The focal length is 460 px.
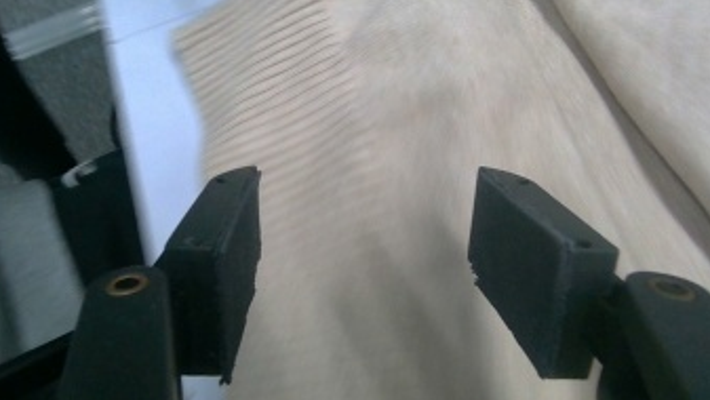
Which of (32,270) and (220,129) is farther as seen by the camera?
(32,270)

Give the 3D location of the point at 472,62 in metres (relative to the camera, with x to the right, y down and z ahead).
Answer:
(0.043, -0.050, 0.167)

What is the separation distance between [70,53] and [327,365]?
1.197 m

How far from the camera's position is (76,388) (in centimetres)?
4.8

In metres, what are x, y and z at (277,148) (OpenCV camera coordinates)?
(-0.027, -0.018, 0.156)

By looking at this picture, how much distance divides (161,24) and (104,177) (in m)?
0.119

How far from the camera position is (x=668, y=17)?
16.0 cm

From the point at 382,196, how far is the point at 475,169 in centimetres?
3.1

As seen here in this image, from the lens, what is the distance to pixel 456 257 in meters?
0.141

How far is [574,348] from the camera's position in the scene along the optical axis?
0.250ft

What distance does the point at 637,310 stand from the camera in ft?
0.211

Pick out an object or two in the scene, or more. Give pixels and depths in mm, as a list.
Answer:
- ribbed hem (270, 64): 170 mm

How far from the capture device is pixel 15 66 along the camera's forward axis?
12.60 inches

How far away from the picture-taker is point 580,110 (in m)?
0.158

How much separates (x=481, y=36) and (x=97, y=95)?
3.428ft

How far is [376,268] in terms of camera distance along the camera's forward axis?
0.141m

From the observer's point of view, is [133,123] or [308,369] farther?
[133,123]

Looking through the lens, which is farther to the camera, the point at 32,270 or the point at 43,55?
the point at 43,55
